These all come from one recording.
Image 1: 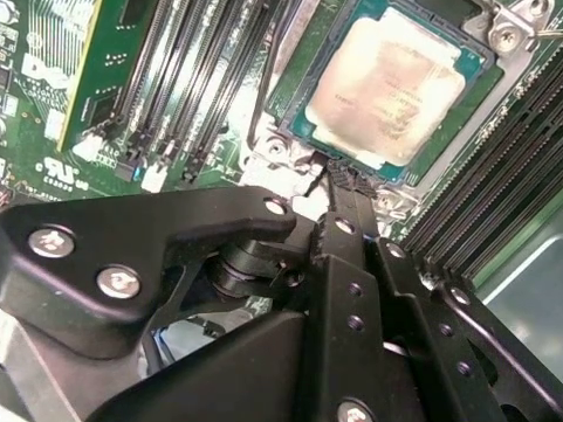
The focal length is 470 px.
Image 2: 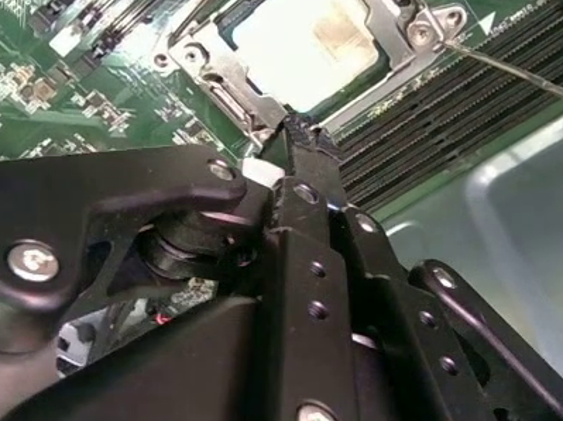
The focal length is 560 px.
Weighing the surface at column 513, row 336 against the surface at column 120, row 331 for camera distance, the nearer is the surface at column 513, row 336.
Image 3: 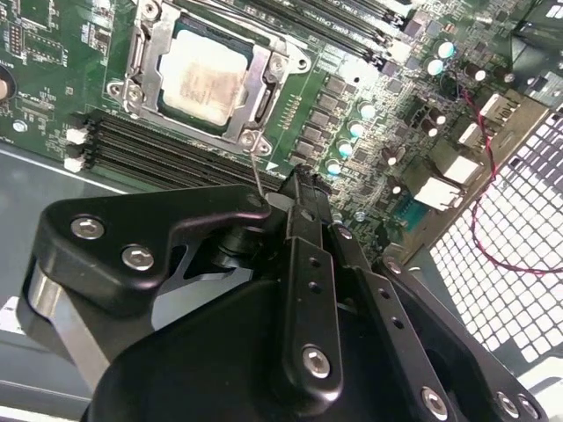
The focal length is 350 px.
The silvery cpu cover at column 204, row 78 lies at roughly one hundred ninety millimetres from the camera.
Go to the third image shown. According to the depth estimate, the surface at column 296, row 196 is one hundred thirty-five millimetres from the camera.
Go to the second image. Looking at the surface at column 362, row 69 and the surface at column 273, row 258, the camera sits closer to the surface at column 273, row 258.
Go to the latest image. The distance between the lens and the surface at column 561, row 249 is one hundred forty-one millimetres.
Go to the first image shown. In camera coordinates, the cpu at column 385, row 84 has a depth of one hundred fifty-two millimetres.
